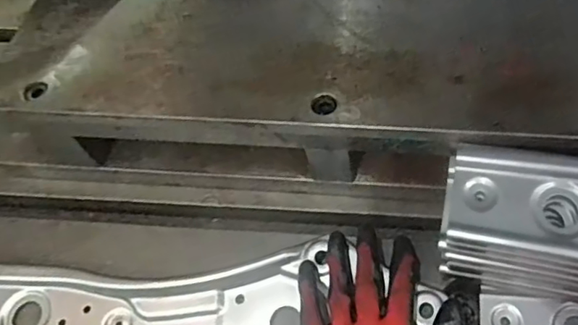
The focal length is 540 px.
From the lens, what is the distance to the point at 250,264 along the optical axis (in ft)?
1.648

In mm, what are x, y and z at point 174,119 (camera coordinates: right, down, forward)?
(-90, -37, 459)

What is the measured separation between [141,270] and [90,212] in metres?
0.134

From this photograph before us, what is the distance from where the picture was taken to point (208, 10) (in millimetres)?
508

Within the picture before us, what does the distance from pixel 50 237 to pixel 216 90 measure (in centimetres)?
23.4

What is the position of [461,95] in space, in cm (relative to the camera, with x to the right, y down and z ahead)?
(14.0, -5.5, 42.0)

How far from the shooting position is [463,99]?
16.45 inches

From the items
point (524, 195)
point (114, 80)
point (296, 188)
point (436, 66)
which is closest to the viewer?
point (524, 195)

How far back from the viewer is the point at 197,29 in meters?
0.498

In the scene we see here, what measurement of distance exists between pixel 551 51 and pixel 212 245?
354mm

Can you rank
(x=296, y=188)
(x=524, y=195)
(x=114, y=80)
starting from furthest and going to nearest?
1. (x=296, y=188)
2. (x=114, y=80)
3. (x=524, y=195)

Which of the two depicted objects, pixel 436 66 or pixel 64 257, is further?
pixel 64 257

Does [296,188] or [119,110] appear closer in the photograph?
[119,110]

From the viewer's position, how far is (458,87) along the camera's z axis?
0.424 m

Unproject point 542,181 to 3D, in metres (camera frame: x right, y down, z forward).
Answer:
(0.191, 0.015, 0.386)

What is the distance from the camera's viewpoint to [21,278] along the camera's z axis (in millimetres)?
544

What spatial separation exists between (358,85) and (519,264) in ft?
0.617

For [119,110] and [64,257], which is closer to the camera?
[119,110]

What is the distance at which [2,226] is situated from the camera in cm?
58.3

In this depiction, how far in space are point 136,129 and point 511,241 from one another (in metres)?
0.315

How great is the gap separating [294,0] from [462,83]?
179mm

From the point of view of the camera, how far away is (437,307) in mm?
452

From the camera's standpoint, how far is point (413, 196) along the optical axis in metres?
0.516
